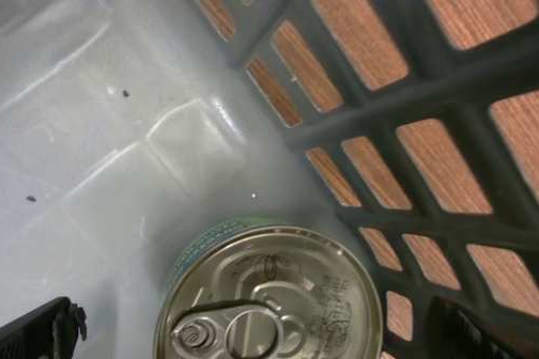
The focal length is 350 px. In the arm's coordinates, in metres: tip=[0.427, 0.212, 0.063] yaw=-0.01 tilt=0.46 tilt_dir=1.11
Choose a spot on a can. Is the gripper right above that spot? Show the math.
Can: pixel (305, 309)
Spot straight below the gripper: (236, 294)
Gap right in the image: about 0.023 m
Gap up in the image: about -0.007 m
Image right, in the arm's axes = (cos(yaw), sin(yaw)) = (cos(-0.01), sin(-0.01)) = (1.000, -0.010)
Image up, in the arm's axes = (-sin(yaw), cos(yaw)) = (0.010, 1.000)
Move = gap right * image right + gap up * image up = 0.023 * (1.000, -0.010) + (-0.007) * (0.010, 1.000) = (0.023, -0.007) m
Goal = tip + move = (0.427, 0.212) + (0.023, -0.007) = (0.450, 0.205) m
Length of the move = sqrt(0.023^2 + (-0.007)^2) = 0.024 m
Lined up (within 0.02 m)? 0.024 >= 0.02, so no
